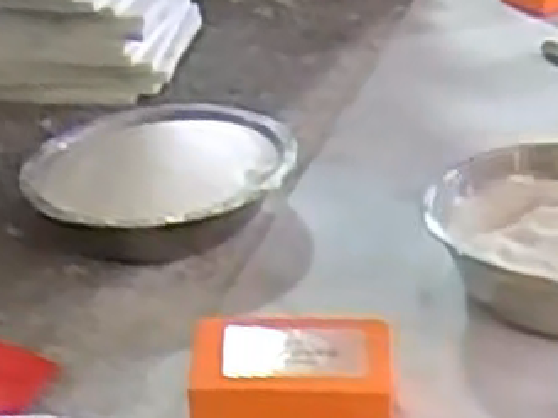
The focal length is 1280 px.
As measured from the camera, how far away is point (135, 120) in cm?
84.6

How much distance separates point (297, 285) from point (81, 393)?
0.135 meters

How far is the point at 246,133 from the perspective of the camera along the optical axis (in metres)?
0.805

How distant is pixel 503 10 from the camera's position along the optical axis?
3.544 ft

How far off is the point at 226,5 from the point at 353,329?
23.00 inches

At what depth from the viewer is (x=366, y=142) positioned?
885mm

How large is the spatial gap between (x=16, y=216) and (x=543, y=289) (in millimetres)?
354

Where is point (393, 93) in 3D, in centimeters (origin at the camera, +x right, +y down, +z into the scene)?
(8.3, -8.4, 94.2)

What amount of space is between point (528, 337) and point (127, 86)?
0.427 meters

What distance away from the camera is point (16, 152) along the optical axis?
3.006ft

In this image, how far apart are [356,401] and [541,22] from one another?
53.6 centimetres

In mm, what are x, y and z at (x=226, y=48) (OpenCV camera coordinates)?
(-43, -135, 1065)

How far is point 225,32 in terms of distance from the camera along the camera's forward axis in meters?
1.102

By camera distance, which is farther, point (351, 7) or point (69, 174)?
point (351, 7)

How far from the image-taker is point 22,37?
0.973 meters

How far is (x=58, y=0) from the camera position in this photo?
931mm

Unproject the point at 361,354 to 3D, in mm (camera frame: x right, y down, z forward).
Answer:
(38, 67, 602)

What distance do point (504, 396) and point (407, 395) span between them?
0.148 ft

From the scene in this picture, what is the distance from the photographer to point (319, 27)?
1.107 m
